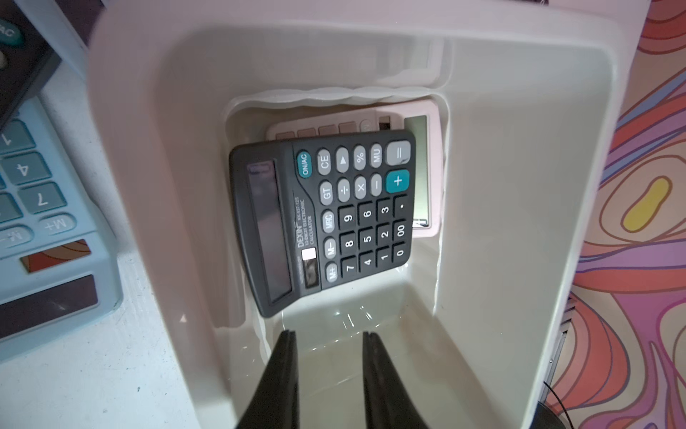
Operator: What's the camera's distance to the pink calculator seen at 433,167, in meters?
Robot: about 0.225 m
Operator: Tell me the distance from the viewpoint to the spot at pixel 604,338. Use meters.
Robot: about 0.468 m
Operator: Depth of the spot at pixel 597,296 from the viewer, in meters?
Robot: about 0.472 m
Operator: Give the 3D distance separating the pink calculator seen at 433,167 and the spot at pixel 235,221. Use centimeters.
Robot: about 17.5 cm
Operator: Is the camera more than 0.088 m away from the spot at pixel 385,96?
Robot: yep
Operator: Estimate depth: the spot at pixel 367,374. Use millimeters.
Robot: about 72 mm
